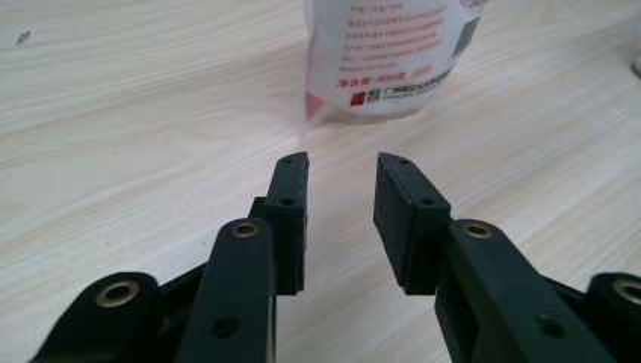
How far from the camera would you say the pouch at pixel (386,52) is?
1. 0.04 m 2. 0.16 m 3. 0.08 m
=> 2
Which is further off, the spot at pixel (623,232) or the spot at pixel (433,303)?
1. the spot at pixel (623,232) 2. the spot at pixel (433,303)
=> 1
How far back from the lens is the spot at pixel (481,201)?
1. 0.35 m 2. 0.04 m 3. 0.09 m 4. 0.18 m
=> 4
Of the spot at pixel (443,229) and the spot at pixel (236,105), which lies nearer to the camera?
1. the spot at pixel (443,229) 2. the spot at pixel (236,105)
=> 1
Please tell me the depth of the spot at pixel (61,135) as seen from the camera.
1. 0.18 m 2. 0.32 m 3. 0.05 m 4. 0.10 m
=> 1
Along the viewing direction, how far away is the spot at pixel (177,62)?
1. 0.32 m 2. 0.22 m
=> 2
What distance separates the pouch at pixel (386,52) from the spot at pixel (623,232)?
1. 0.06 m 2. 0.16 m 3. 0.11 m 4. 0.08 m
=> 2
